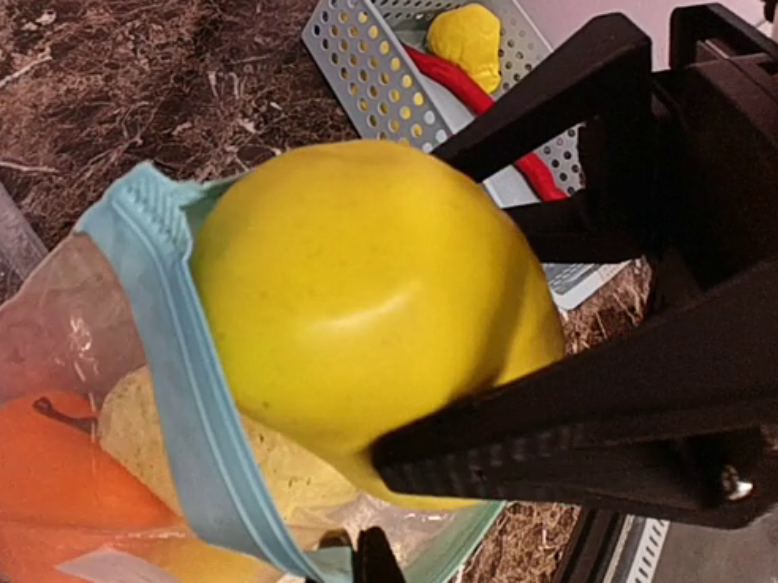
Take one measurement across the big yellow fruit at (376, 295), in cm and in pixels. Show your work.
Real size ~ 4.9 cm
Edge pixels: (276, 429), (465, 178)
Size in pixels = sqrt((465 - 276)**2 + (429 - 178)**2) = 314 px
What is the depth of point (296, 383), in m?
0.07
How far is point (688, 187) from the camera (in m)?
0.10
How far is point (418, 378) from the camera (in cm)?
7.5
